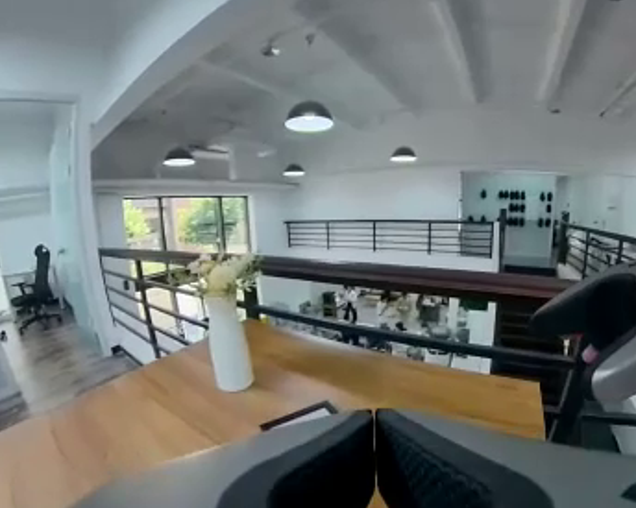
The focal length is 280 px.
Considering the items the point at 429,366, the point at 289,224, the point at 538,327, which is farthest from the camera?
the point at 289,224

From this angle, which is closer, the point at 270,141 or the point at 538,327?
the point at 538,327

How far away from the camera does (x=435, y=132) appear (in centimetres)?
499.6

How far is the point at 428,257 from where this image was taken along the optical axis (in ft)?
18.911

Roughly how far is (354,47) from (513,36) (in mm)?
2051

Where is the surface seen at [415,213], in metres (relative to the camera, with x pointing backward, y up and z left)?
(-5.718, 0.901, -2.054)

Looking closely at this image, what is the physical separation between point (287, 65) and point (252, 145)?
2.148 meters

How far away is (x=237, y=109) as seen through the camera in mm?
4546

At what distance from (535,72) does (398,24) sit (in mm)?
2310

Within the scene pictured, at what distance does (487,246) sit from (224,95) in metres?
5.528

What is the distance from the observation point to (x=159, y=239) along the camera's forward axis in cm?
523.3

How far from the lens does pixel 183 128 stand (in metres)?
4.754

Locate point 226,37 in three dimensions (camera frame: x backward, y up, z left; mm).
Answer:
(-1279, 1129, 509)

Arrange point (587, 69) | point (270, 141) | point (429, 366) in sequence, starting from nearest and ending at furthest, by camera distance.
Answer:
point (429, 366) < point (587, 69) < point (270, 141)

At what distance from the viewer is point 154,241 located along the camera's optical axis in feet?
16.894

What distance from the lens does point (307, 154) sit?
21.053 feet

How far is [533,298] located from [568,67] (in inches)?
176.24

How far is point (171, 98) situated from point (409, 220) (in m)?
4.902

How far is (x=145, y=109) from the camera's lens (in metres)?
4.032

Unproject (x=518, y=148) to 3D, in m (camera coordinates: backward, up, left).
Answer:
(-4.216, 2.048, -3.606)

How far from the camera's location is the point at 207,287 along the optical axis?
0.575m

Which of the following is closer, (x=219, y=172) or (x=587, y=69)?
(x=587, y=69)

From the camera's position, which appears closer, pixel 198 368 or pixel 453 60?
pixel 198 368
